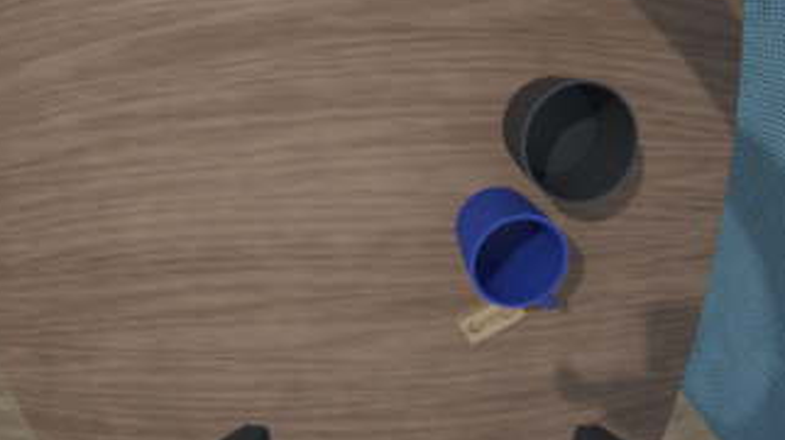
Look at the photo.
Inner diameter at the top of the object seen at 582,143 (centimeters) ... 9.1
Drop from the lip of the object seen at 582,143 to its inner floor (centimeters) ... 6.8
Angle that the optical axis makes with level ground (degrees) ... 69
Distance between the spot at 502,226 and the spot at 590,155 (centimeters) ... 10.1
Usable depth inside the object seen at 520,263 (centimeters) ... 7.6
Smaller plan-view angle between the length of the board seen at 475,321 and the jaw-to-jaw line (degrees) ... 29
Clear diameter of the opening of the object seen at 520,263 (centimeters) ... 7.2
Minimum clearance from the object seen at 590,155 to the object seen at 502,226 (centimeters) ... 1.4
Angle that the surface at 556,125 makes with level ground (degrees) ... 0
